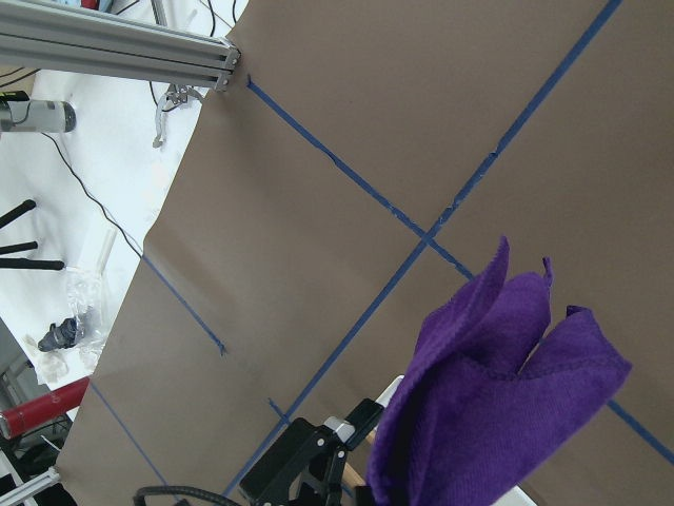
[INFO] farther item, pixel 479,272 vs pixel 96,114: Pixel 96,114
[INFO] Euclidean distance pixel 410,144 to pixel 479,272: 18 centimetres
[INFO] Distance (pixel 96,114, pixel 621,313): 108 centimetres
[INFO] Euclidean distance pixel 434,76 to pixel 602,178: 21 centimetres
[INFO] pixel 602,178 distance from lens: 49 centimetres
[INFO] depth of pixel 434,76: 56 centimetres
